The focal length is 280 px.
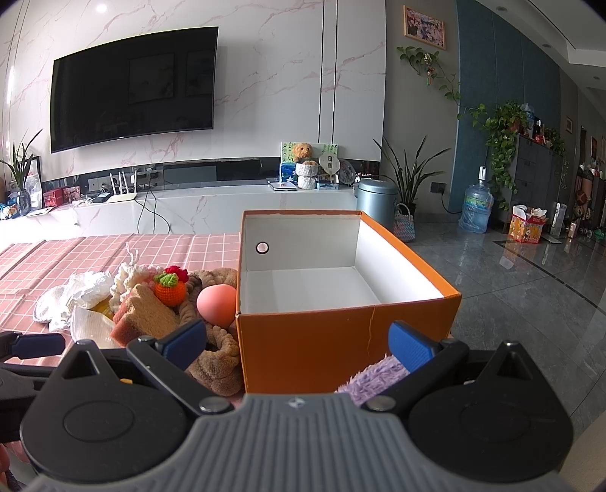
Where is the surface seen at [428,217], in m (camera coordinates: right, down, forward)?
(1.061, -0.303, 2.172)

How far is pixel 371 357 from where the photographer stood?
23.6 cm

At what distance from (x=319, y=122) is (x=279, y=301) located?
61.82 inches

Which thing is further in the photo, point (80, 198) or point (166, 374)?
point (80, 198)

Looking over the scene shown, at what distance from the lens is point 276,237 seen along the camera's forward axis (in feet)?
1.55

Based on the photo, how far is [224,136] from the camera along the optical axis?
5.223 ft

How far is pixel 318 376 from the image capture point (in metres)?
0.23

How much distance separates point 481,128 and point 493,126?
12.2cm

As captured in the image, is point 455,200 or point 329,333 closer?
point 329,333

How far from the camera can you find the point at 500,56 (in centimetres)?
161.7

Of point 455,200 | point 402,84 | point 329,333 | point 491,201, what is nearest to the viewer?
point 329,333

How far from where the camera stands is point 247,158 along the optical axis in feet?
5.54

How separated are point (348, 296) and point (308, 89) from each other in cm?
158.6

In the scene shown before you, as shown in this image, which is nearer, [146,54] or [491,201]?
[146,54]

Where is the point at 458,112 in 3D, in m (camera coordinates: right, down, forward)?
(1.282, -1.142, 1.825)

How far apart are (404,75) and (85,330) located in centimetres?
220.3

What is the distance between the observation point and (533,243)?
1.91m

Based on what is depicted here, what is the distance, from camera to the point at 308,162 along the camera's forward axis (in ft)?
5.34

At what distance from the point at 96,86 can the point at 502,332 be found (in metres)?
2.48

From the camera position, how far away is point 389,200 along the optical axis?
1.50m

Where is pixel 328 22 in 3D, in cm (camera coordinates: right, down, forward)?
(18.8, -151.2, 138.1)

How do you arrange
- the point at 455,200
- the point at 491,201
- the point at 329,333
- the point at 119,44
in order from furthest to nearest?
the point at 455,200 > the point at 491,201 > the point at 119,44 > the point at 329,333

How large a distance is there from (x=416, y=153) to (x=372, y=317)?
6.716 feet
